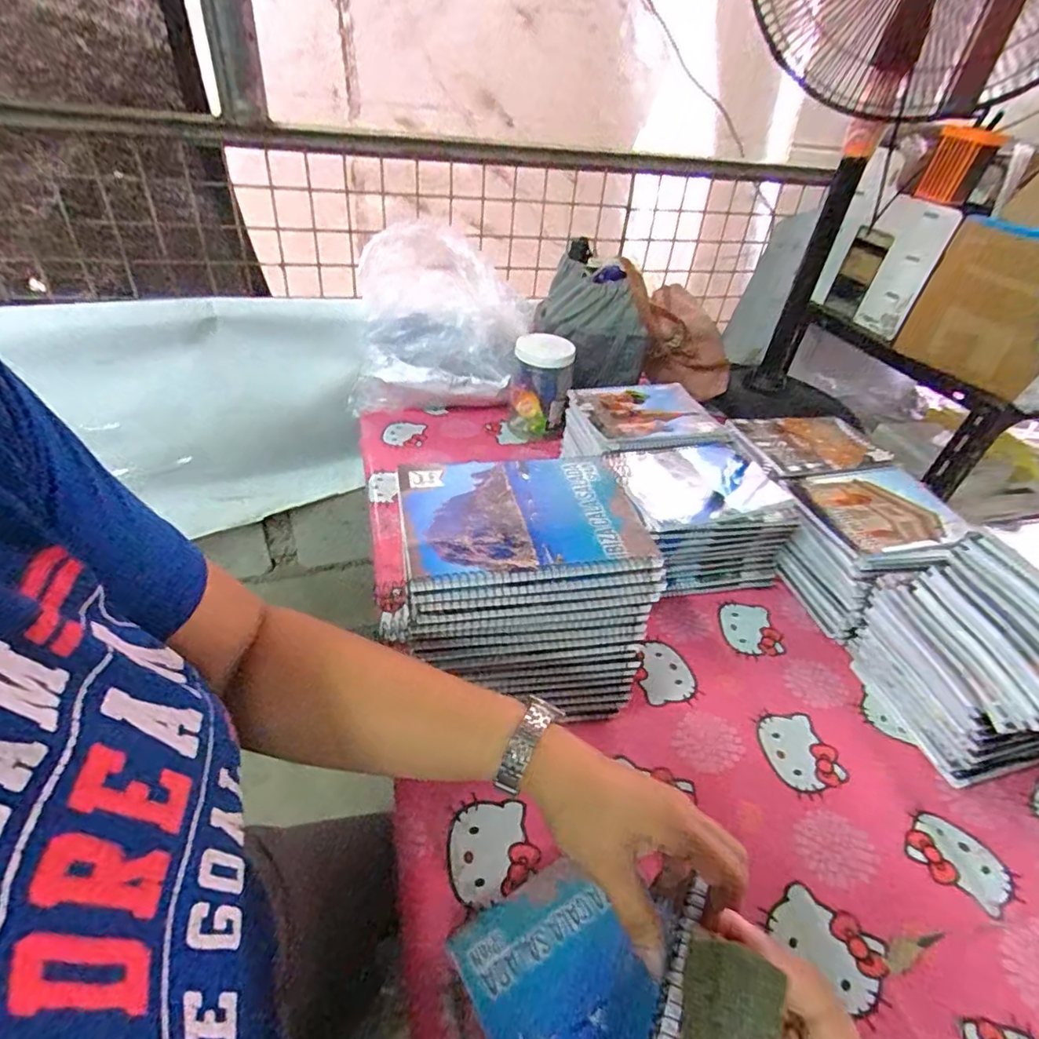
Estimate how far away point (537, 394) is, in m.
0.907
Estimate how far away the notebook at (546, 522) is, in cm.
48.2
